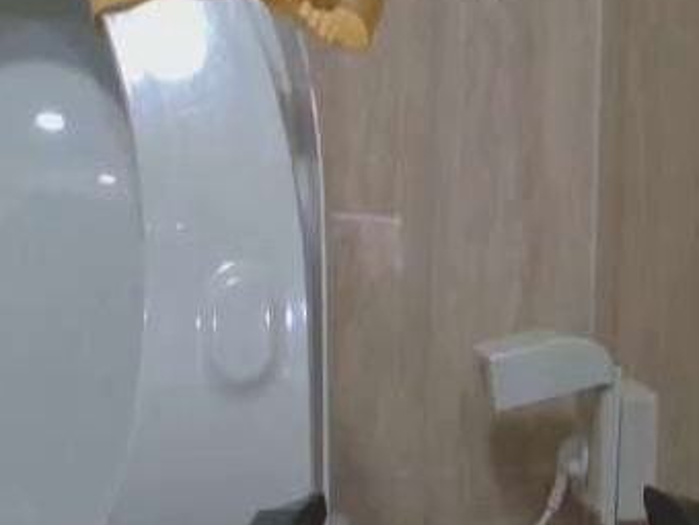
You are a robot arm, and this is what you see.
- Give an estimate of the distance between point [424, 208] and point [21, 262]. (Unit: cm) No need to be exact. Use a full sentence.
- A straight line from point [424, 208] to point [21, 262] would be 36 cm long.
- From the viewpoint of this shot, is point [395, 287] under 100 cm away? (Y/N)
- Y
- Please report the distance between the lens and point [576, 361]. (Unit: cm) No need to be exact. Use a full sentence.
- In this image, the depth of point [576, 361] is roughly 56 cm.
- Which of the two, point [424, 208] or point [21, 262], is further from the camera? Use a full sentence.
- Given point [424, 208] and point [21, 262], the farther one from the lens is point [424, 208].
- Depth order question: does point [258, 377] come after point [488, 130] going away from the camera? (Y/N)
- N
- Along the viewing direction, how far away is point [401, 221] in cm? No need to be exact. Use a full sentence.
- The camera sees point [401, 221] at a depth of 65 cm.
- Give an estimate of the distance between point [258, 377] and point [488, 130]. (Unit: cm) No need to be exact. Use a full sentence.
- The estimated distance from point [488, 130] to point [258, 377] is 40 cm.
